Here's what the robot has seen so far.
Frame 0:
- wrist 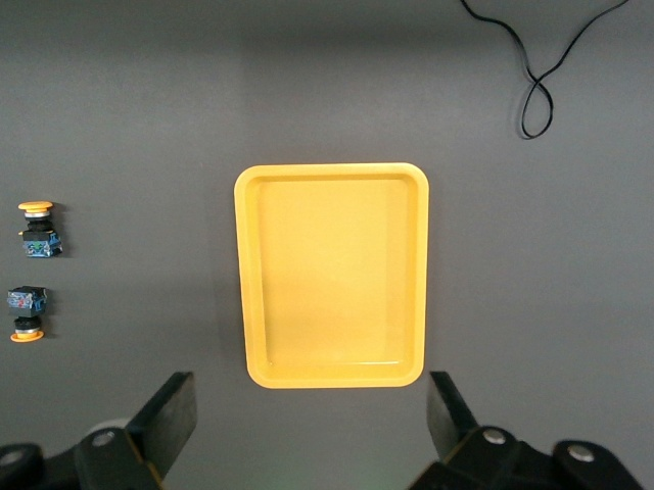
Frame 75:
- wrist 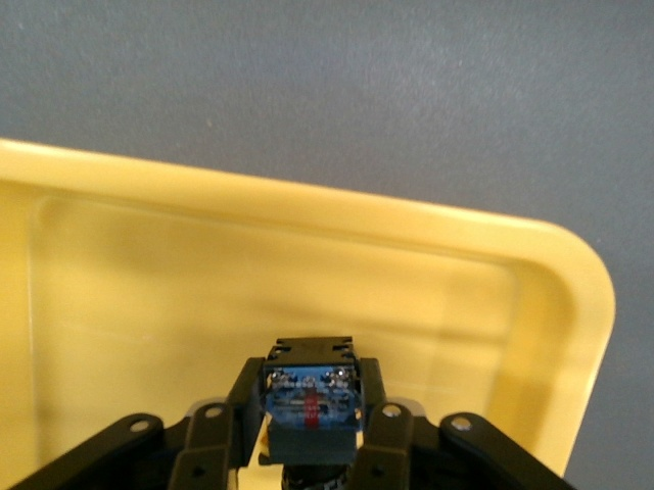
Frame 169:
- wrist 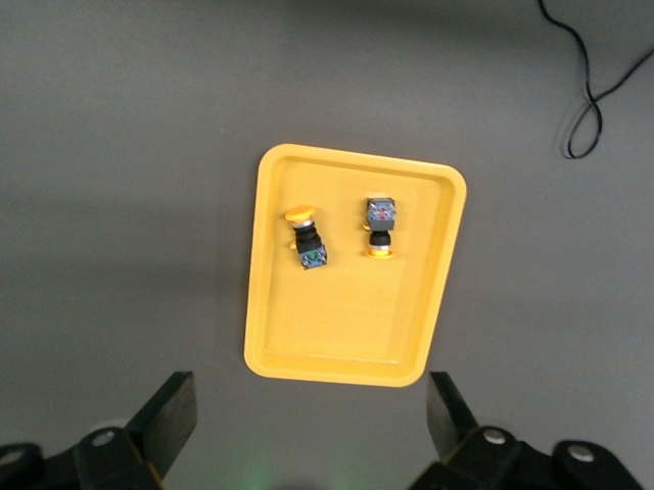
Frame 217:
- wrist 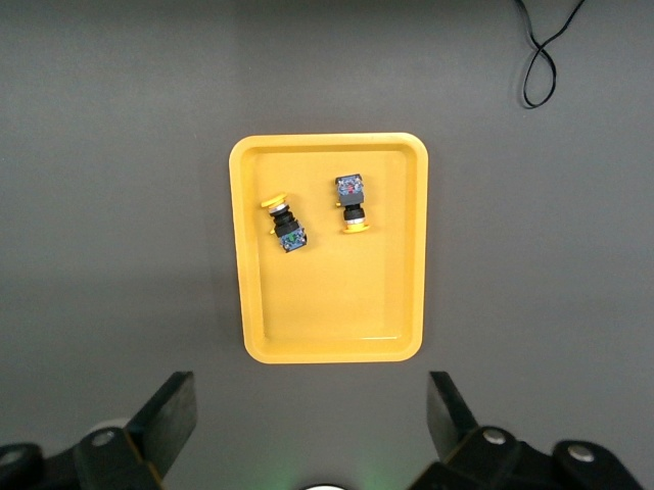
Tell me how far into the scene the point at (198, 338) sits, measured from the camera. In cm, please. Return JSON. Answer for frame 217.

{"answer_cm": 62.2}

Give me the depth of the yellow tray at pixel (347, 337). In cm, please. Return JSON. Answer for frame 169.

{"answer_cm": 59.5}

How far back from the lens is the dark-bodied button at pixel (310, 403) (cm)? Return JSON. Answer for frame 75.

{"answer_cm": 13.7}

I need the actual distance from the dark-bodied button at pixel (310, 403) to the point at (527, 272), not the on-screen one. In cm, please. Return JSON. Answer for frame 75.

{"answer_cm": 9.9}

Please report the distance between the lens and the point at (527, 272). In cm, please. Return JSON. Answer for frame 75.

{"answer_cm": 15.8}

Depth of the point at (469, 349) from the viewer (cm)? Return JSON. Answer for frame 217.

{"answer_cm": 62.1}

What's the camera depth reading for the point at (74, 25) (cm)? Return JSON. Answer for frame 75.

{"answer_cm": 15.7}

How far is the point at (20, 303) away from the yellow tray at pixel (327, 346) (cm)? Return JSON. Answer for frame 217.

{"answer_cm": 48.3}

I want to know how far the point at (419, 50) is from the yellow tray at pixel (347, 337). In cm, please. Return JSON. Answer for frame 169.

{"answer_cm": 40.2}

